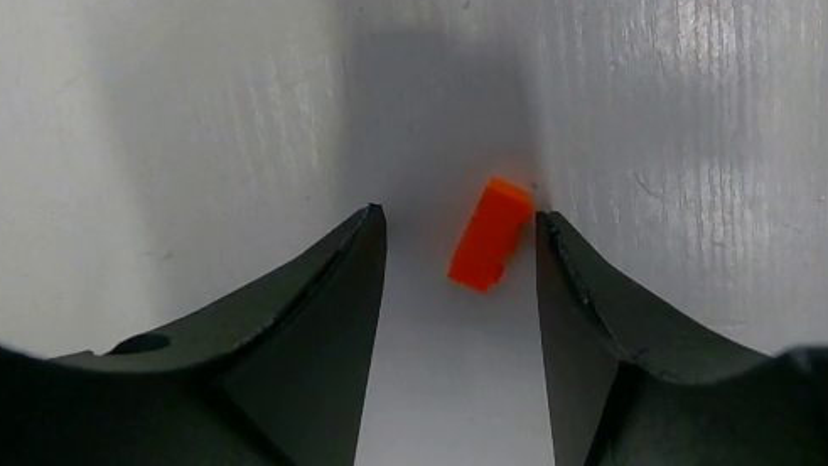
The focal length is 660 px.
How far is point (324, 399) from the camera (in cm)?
9.8
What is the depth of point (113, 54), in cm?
14.5
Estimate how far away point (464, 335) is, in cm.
15.9
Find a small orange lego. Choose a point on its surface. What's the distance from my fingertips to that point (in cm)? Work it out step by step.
Where the fingertips would meet: at (458, 224), depth ≈ 14.9 cm
Small orange lego: at (491, 233), depth ≈ 14.8 cm
Forward = object depth - fingertip depth = 14.8 - 14.9 = -0.1 cm
Right of the fingertips ≈ 0.7 cm
Down from the fingertips ≈ 0.2 cm
Total distance = √(forward² + right² + down²) = √((-0.1)² + 0.7² + 0.2²) = 0.7 cm
